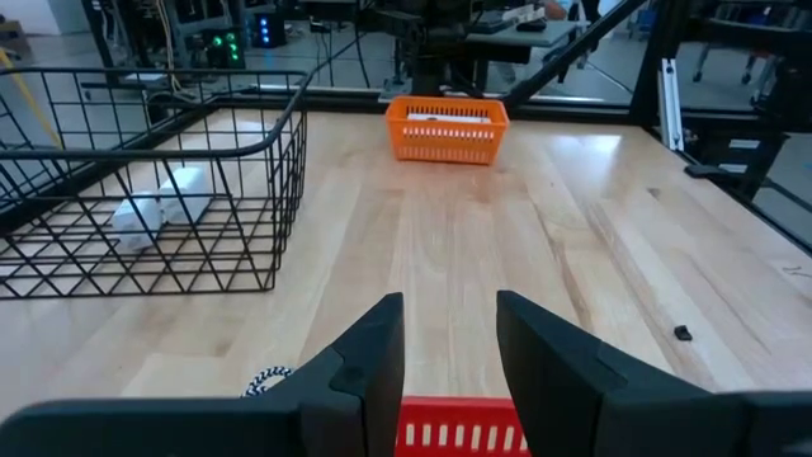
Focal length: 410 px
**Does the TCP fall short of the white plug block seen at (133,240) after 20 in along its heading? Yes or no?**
No

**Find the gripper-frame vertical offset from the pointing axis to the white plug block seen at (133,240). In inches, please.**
Down by 2.8 in

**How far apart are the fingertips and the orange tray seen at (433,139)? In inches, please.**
Approx. 16.8 in

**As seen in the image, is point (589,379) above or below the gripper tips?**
Below

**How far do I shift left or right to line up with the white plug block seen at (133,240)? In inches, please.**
Left by 9.9 in

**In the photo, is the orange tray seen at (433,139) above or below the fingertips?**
Above

